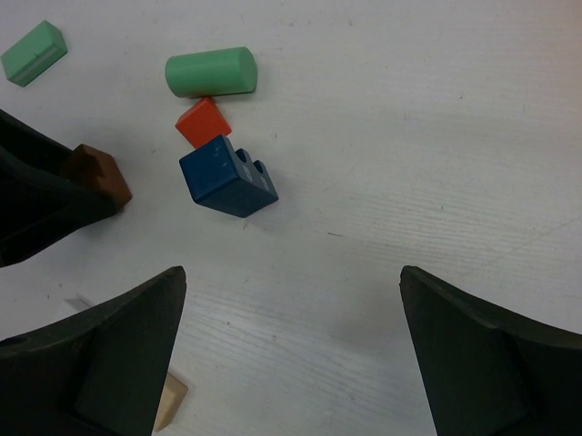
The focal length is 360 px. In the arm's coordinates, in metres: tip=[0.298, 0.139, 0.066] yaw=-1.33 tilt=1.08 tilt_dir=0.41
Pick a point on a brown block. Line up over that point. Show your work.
Brown block: pixel (92, 168)
Going straight down, the gripper lands at: (333, 273)
Gap right in the image ≈ -0.174 m
Gap up in the image ≈ 0.077 m
Image right, in the arm's axes = (cos(yaw), sin(yaw)) = (cos(-1.33), sin(-1.33)) = (0.238, -0.971)
Image up, in the arm's axes = (-sin(yaw), cos(yaw)) = (0.971, 0.238)
Move = gap right × image right + gap up × image up = -0.174 × (0.238, -0.971) + 0.077 × (0.971, 0.238) = (0.033, 0.187) m
Goal = tip + move = (0.298, 0.139) + (0.033, 0.187) = (0.331, 0.326) m
Length of the move = √(0.033² + 0.187²) = 0.190 m
Lined up already (within 0.02 m)? 0.190 ≥ 0.02, so no
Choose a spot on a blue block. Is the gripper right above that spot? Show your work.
Blue block: pixel (229, 183)
Going straight down, the gripper lands at: (333, 273)
Gap right in the image ≈ -0.042 m
Gap up in the image ≈ 0.044 m
Image right, in the arm's axes = (cos(yaw), sin(yaw)) = (cos(-1.33), sin(-1.33)) = (0.238, -0.971)
Image up, in the arm's axes = (-sin(yaw), cos(yaw)) = (0.971, 0.238)
Move = gap right × image right + gap up × image up = -0.042 × (0.238, -0.971) + 0.044 × (0.971, 0.238) = (0.033, 0.051) m
Goal = tip + move = (0.298, 0.139) + (0.033, 0.051) = (0.331, 0.190) m
Length of the move = √(0.033² + 0.051²) = 0.061 m
Lined up (within 0.02 m)? 0.061 ≥ 0.02, so no
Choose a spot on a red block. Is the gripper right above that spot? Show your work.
Red block: pixel (203, 123)
Going straight down, the gripper lands at: (333, 273)
Gap right in the image ≈ -0.087 m
Gap up in the image ≈ 0.104 m
Image right, in the arm's axes = (cos(yaw), sin(yaw)) = (cos(-1.33), sin(-1.33)) = (0.238, -0.971)
Image up, in the arm's axes = (-sin(yaw), cos(yaw)) = (0.971, 0.238)
Move = gap right × image right + gap up × image up = -0.087 × (0.238, -0.971) + 0.104 × (0.971, 0.238) = (0.080, 0.109) m
Goal = tip + move = (0.298, 0.139) + (0.080, 0.109) = (0.378, 0.248) m
Length of the move = √(0.080² + 0.109²) = 0.135 m
Lined up (within 0.02 m)? 0.135 ≥ 0.02, so no
